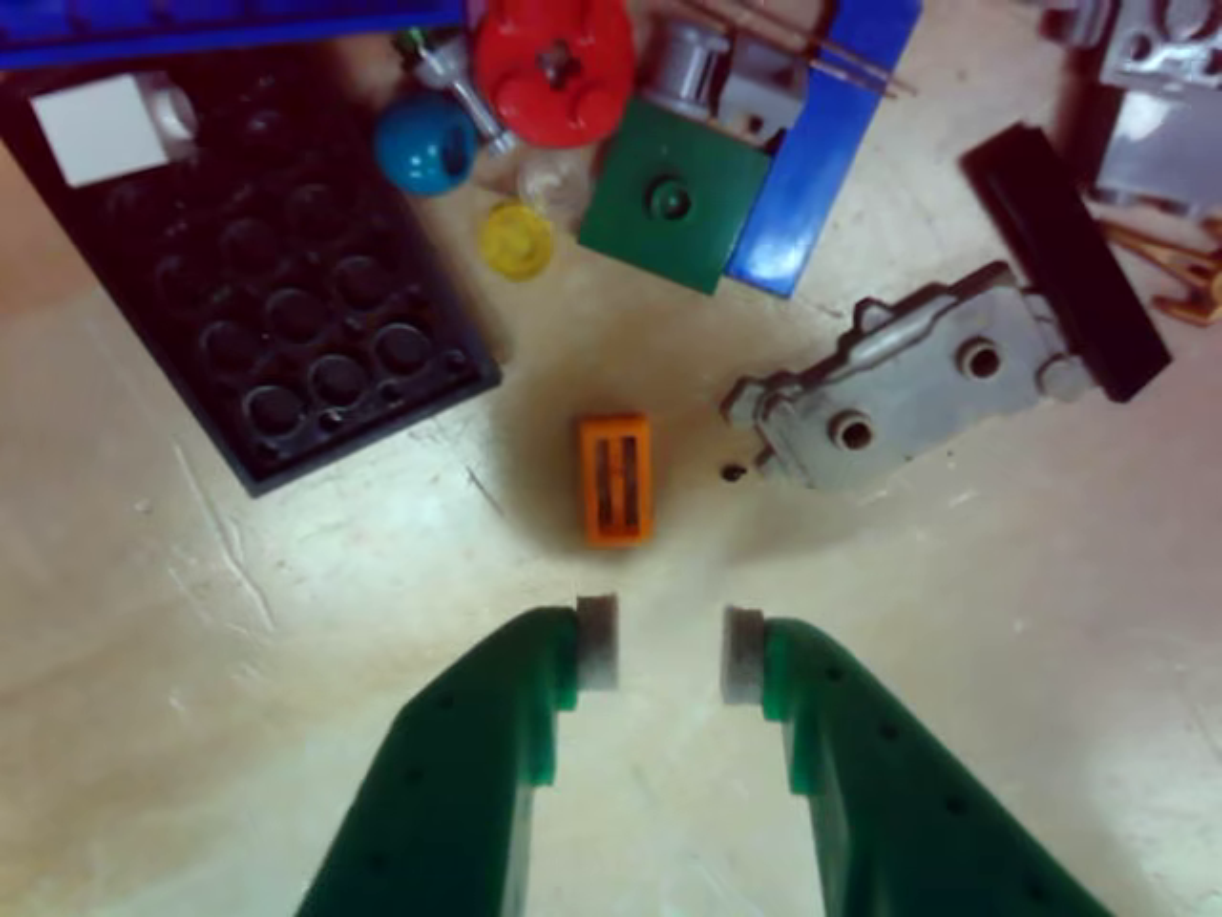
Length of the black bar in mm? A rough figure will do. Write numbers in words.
Forty-four millimetres.

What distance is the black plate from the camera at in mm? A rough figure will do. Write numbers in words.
One hundred four millimetres.

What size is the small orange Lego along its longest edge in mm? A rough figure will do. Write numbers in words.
Twenty-three millimetres.

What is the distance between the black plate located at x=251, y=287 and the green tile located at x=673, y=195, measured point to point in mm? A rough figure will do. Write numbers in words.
Sixty-seven millimetres.

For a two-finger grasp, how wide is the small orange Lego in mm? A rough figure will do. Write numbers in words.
Twelve millimetres.

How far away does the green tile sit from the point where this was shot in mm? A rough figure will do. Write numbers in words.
Ninety-eight millimetres.

